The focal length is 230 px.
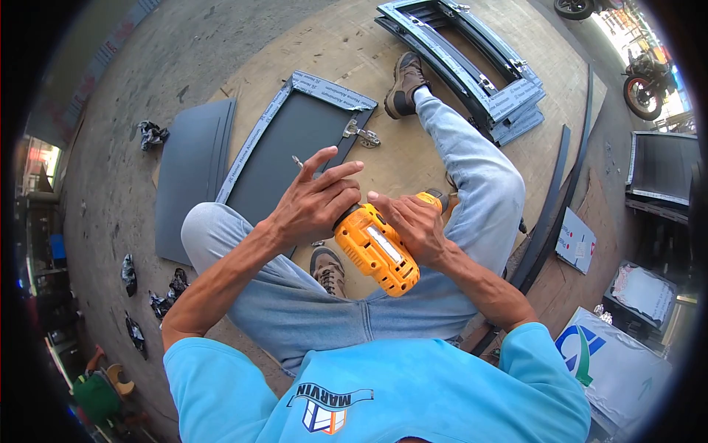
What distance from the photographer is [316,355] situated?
29.4cm

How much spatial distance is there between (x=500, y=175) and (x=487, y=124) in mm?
370

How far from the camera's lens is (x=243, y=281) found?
0.274 m

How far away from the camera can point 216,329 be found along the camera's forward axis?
26.78 inches

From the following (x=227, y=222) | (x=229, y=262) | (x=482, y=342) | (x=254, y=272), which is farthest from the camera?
(x=482, y=342)

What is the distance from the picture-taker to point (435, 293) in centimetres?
35.7

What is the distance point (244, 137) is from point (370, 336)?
71.6 cm

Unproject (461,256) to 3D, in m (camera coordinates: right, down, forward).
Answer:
(0.153, 0.058, 0.317)

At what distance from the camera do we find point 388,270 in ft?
0.833

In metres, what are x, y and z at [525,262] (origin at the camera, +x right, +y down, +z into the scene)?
(0.586, 0.157, 0.642)

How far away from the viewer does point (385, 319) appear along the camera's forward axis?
13.46 inches

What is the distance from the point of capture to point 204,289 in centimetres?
23.6

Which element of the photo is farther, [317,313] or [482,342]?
[482,342]

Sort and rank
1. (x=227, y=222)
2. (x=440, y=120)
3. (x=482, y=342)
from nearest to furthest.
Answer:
(x=227, y=222)
(x=440, y=120)
(x=482, y=342)

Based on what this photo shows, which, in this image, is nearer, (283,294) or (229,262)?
(229,262)

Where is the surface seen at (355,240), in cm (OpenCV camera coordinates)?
(-0.7, 2.6, 26.1)

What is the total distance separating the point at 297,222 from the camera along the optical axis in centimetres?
26.1

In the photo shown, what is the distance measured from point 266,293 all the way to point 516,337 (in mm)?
386

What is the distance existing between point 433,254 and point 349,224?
0.414 ft

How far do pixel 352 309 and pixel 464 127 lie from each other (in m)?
0.437

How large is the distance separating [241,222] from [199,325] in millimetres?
181

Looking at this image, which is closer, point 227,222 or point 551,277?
point 227,222

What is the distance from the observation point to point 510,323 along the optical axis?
285 millimetres
